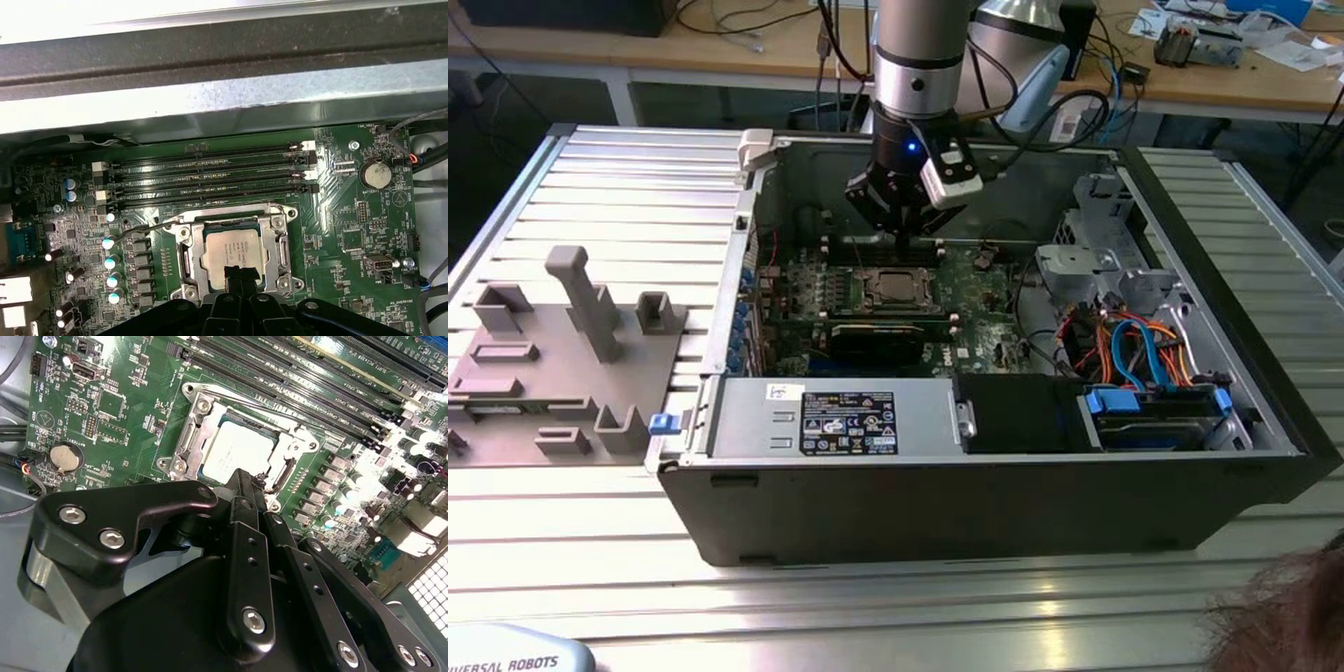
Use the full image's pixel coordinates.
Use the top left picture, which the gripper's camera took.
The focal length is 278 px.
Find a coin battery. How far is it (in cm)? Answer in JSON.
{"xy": [374, 173], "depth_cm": 20.4}
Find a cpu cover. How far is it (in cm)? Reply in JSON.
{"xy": [187, 246], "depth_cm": 20.7}
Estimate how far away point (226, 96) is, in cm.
6.0
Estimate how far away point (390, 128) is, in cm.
20.8
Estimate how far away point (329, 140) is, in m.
0.209
